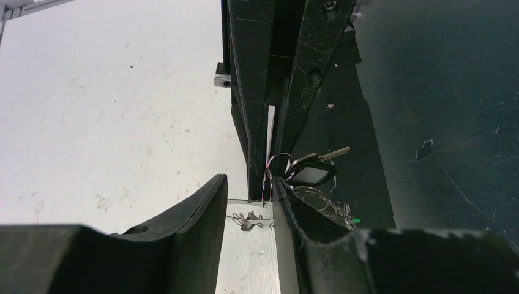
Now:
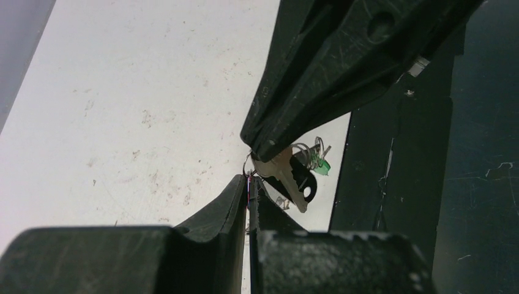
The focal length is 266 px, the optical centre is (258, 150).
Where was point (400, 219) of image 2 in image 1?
[360, 221]
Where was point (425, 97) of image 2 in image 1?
[344, 105]
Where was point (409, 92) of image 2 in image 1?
[329, 105]
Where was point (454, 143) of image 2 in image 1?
[381, 137]
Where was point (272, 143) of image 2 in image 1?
moved
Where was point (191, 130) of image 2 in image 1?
[147, 200]
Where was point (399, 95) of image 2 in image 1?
[322, 110]
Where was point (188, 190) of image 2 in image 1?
hidden
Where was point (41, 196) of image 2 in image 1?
out of view
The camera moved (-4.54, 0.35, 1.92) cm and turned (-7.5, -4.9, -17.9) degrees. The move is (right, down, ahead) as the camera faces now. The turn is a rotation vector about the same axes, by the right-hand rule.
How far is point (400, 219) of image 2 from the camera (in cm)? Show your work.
Match in image 1: (360, 221)
Lens distortion: small
Corrected for the turn = (360, 221) rotated by (7.5, 4.9, 17.9) degrees = (361, 218)
Disparity in x = 361 - 400 = -39 px
Pixels from centre = 361 - 258 = 103 px
Depth = (focal length × move right - pixels from centre × move ahead) / disparity = (266 × (-4.54) - 103 × 1.92) / (-39) = (-1207.64 - 197.76) / (-39) = -1405.4 / (-39) = 36.0 cm
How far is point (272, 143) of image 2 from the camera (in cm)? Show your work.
Match in image 1: it moved, so can't triangulate
Estimated depth ≈ 12.4 cm
